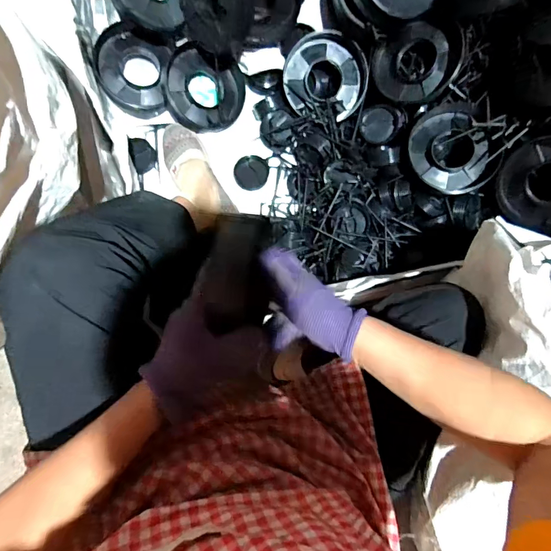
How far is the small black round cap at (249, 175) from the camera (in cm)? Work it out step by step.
Opposite edges: (233, 173), (269, 173)
True size ≈ 7.1 cm
Size in the image = 269 − 233 = 36 px
Focal length ≈ 390 px
Depth = focal length × true size / size in the image = 390 × 7.1 / 36 = 76.9 cm
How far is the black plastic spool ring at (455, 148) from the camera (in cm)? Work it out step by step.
Opposite edges: (407, 145), (502, 145)
True size ≈ 17.1 cm
Size in the image = 502 − 407 = 95 px
Depth = focal length × true size / size in the image = 390 × 17.1 / 95 = 70.2 cm
